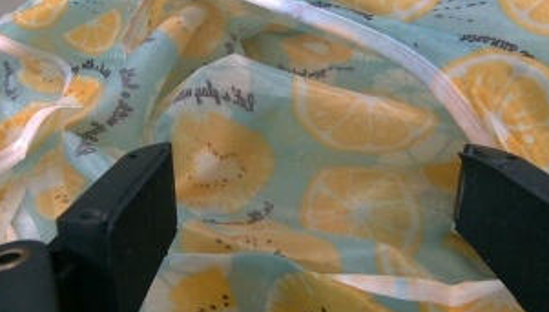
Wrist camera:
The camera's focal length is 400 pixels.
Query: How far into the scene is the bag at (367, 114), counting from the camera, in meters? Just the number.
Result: 0.135
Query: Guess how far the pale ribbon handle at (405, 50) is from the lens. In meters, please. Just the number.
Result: 0.134
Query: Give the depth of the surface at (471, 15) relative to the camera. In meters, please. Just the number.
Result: 0.132
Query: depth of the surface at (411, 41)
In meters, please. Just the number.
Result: 0.137
